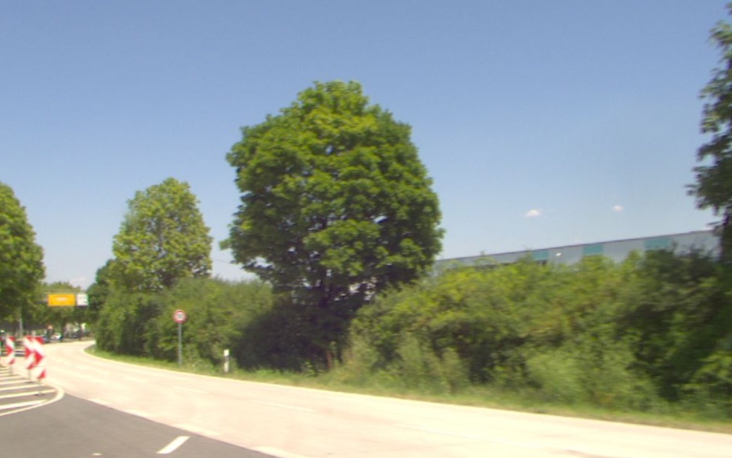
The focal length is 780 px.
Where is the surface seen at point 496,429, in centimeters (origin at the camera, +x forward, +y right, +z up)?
(1296, 217, -322)

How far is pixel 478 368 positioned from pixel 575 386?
15.7 feet

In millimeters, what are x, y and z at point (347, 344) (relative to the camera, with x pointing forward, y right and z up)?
(30938, -737, -4461)

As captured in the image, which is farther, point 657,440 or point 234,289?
point 234,289

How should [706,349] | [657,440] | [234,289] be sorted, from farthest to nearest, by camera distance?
1. [234,289]
2. [706,349]
3. [657,440]

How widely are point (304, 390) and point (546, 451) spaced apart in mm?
13468

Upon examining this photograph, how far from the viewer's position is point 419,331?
2528 cm

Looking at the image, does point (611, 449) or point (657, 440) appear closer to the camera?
point (611, 449)

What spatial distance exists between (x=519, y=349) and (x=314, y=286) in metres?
13.8

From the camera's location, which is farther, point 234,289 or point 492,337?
point 234,289

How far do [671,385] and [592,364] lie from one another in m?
1.72

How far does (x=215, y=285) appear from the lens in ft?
159

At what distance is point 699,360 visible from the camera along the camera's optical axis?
16710 mm

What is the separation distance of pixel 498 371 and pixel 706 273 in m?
5.98

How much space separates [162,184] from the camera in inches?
2180

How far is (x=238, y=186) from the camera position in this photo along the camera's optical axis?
31.4m

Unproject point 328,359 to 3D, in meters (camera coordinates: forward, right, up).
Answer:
(29.06, -1.42, -4.72)

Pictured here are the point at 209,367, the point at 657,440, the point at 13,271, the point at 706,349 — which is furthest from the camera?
the point at 13,271

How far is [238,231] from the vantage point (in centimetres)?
3374

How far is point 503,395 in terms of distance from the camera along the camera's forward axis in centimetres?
2045

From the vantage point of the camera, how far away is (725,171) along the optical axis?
18.6 m

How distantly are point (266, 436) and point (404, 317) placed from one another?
56.2ft

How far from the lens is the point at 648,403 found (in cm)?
1706
